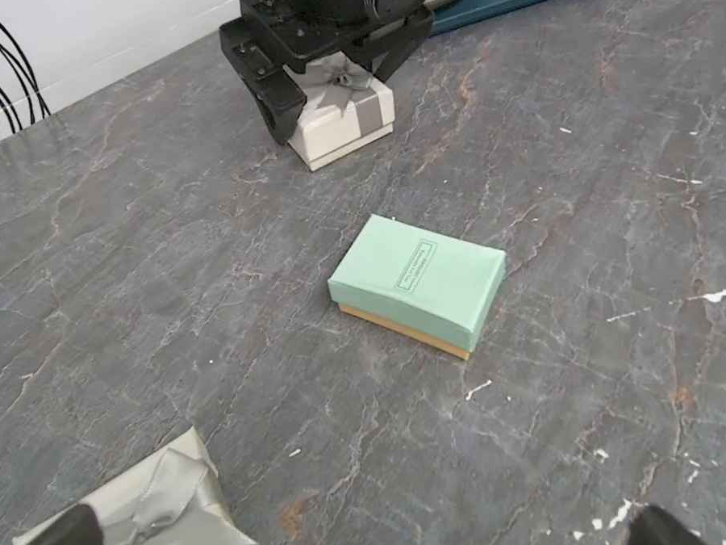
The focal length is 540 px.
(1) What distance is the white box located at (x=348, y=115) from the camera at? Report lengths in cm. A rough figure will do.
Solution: Around 39 cm
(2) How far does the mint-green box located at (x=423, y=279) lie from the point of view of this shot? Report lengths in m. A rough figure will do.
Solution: Around 0.28 m
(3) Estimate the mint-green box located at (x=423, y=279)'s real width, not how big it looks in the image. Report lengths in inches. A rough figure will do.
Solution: Around 2 in
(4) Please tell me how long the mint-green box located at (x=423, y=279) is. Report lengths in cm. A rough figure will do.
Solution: Around 8 cm
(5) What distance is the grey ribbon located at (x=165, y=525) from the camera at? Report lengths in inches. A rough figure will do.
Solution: Around 8 in
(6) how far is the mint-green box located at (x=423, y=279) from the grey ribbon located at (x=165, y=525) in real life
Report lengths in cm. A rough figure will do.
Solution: Around 15 cm
